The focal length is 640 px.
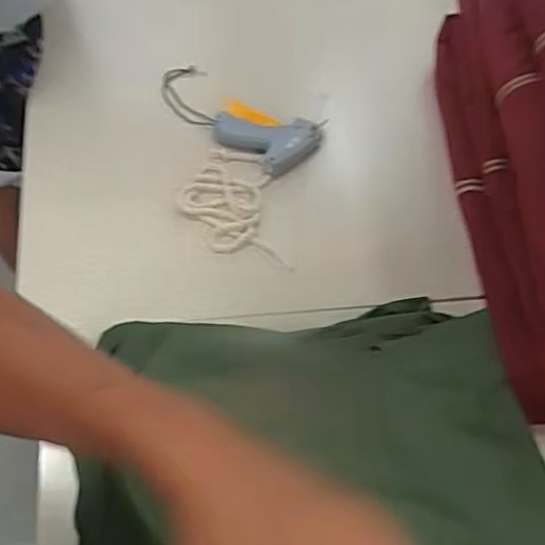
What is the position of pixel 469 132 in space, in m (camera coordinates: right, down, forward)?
(0.213, -0.151, 0.720)

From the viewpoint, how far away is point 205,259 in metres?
0.697

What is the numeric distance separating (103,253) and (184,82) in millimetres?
253

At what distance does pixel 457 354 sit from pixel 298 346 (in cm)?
12.8

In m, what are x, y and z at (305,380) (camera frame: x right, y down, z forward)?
(0.025, 0.084, 0.490)

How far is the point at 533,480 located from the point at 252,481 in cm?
32.9

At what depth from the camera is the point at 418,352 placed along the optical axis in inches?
20.44

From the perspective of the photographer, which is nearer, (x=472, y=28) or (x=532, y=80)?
(x=532, y=80)

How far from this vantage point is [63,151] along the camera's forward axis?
78.0 cm

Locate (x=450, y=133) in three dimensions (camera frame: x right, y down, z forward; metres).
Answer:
(0.199, -0.155, 0.745)

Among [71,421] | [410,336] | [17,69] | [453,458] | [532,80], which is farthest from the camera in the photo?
[17,69]

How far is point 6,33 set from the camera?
70.5 centimetres

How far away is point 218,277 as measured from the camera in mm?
703

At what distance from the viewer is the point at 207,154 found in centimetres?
76.0

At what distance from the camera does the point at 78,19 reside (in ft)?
3.630

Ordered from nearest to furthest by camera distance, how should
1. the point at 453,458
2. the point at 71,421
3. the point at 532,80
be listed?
1. the point at 71,421
2. the point at 453,458
3. the point at 532,80

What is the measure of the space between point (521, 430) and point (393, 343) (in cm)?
11.8

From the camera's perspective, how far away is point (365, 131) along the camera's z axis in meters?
1.559

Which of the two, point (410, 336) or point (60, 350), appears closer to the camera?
point (60, 350)

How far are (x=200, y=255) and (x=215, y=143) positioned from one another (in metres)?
0.153

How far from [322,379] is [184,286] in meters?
0.274

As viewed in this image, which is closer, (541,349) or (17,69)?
(541,349)

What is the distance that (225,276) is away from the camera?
699 mm
